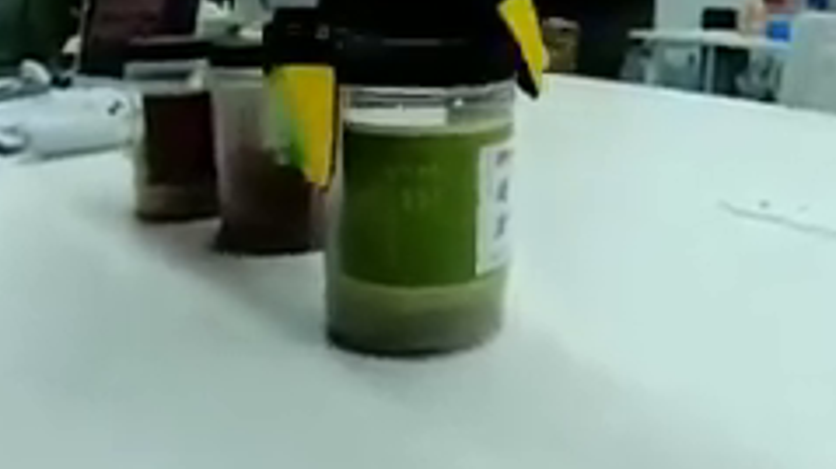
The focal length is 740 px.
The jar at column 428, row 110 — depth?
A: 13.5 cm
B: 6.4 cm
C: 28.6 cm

C

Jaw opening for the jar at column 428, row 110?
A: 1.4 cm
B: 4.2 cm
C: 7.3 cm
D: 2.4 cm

C

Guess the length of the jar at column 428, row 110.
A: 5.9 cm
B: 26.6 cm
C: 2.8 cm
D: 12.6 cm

D

